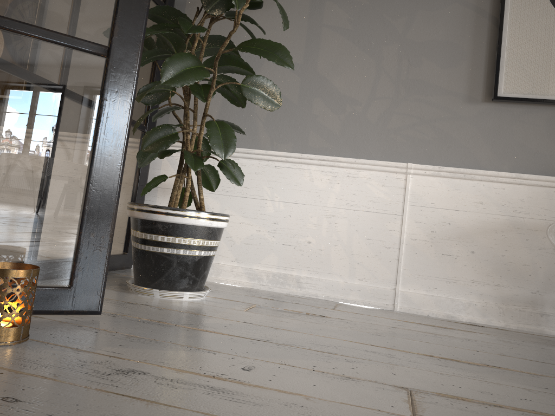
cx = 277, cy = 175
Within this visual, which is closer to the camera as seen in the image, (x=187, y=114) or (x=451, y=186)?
(x=187, y=114)

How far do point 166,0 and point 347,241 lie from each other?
1.39 metres

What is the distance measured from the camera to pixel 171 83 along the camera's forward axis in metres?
1.36

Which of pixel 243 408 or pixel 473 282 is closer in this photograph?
pixel 243 408

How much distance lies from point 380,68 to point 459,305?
1.03 m

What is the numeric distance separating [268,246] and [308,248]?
0.57 feet

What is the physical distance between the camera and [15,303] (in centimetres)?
99

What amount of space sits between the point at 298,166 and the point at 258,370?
1244 mm

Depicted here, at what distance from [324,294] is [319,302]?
4.1 inches

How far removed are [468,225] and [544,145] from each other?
43 centimetres

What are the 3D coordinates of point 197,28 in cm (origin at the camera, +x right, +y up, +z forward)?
(-26, 48, 156)

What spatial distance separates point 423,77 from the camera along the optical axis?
6.66 ft

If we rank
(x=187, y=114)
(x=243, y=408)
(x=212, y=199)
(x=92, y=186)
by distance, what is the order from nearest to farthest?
(x=243, y=408) → (x=92, y=186) → (x=187, y=114) → (x=212, y=199)

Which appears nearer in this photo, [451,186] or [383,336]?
[383,336]

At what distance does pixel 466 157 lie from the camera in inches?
76.9

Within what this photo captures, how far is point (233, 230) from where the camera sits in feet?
6.96

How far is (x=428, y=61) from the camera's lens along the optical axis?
2033mm

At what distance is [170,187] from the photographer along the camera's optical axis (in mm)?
2209

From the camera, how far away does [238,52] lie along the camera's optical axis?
1.94 metres

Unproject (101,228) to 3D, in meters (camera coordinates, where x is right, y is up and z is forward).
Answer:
(-0.43, -0.13, 1.18)

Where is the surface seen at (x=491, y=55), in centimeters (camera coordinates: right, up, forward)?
(88, 49, 198)

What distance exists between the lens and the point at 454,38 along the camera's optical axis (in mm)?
2021

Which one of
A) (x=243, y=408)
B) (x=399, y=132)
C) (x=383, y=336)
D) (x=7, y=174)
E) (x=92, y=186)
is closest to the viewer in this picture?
(x=243, y=408)
